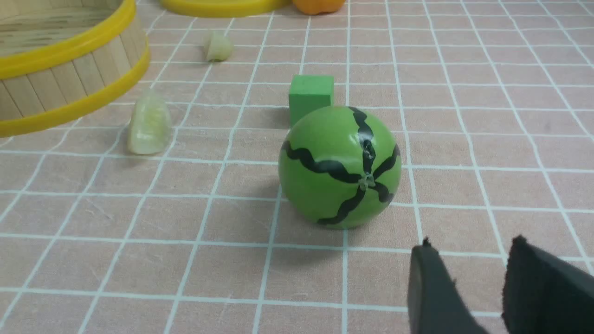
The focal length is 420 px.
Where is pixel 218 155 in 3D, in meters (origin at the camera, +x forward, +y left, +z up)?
(0.338, 0.064, 0.013)

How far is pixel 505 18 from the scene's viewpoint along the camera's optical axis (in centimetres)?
49.2

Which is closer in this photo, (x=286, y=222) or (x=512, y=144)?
(x=286, y=222)

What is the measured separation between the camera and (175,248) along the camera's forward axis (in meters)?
0.273

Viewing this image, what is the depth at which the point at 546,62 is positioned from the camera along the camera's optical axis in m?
0.416

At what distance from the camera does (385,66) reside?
1.401 feet

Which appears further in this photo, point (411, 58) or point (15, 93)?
point (411, 58)

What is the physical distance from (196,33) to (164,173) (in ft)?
0.795

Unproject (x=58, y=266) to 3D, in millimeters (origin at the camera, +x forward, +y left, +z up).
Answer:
(269, 152, -60)

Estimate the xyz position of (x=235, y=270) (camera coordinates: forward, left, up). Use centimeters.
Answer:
(25.9, 3.8, -6.1)

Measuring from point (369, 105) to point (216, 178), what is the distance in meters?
0.154

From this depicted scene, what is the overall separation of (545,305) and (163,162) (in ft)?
0.950

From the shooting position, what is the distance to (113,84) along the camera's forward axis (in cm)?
39.5

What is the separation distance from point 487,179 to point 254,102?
208 mm

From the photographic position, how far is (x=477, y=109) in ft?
1.202

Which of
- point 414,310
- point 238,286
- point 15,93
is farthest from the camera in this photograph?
point 15,93

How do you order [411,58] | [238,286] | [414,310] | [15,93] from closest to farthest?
[414,310]
[238,286]
[15,93]
[411,58]

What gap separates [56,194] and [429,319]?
12.36 inches

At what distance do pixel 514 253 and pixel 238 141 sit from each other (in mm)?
262

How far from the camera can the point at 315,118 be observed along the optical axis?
0.248 metres

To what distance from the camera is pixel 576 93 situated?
1.234 ft

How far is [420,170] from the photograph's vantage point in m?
0.316

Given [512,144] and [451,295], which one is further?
[512,144]
